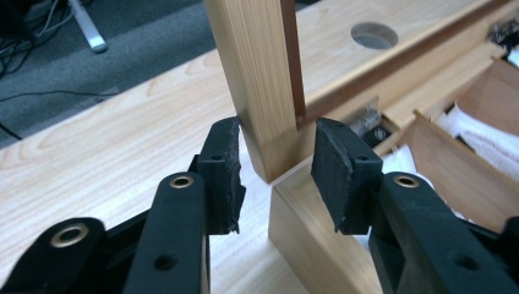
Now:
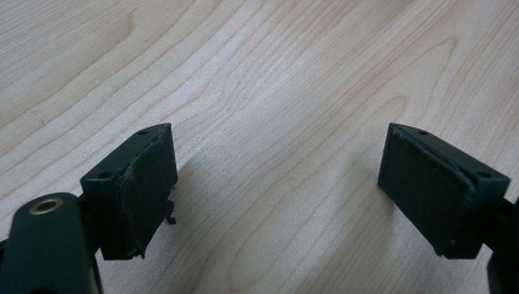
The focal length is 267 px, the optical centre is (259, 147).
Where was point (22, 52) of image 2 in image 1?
out of view
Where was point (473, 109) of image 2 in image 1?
out of view
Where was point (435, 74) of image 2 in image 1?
out of view
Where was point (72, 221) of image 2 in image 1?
on the gripper
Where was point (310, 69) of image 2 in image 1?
out of view
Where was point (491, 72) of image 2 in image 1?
out of view
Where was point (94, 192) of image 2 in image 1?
on the gripper
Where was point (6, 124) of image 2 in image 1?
out of view
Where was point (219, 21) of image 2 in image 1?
out of view
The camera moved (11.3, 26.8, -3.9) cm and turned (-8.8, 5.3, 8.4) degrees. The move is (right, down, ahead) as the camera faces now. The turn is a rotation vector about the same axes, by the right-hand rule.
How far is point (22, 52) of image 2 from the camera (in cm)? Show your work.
Match in image 1: out of view, so can't triangulate
Depth by eye ~ 12.7 cm
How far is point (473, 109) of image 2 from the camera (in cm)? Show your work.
Match in image 1: out of view, so can't triangulate
Depth by eye ~ 11.5 cm
